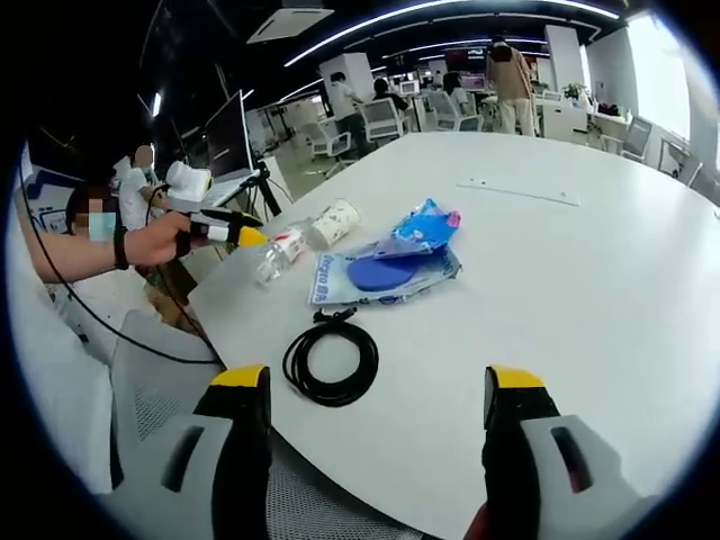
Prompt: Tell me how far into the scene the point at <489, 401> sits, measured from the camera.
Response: 7.9 cm

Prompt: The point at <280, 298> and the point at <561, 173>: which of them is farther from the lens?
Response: the point at <561, 173>

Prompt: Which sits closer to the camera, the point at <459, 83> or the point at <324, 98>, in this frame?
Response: the point at <459, 83>

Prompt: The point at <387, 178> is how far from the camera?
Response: 63.8 cm

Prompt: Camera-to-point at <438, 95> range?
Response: 228.1 cm

